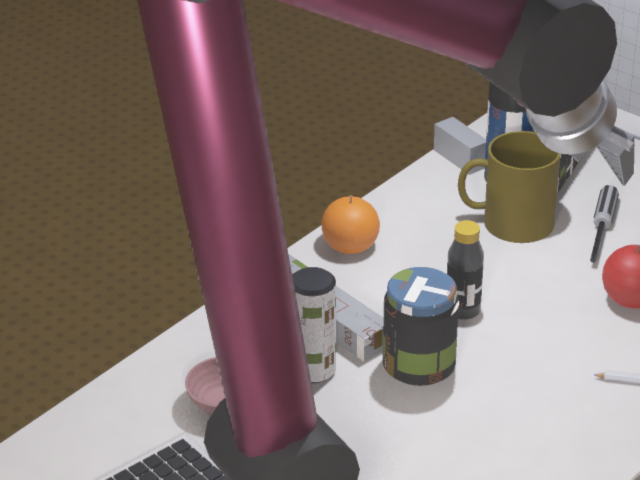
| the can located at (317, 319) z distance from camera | 2.01 m. |
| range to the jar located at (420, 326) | 2.00 m. |
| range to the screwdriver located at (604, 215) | 2.30 m. |
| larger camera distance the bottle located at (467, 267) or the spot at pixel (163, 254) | The spot at pixel (163, 254). |
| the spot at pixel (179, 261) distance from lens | 3.30 m. |
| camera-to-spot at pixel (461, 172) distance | 2.28 m. |
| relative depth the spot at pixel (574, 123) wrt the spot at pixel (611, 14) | -0.77 m. |
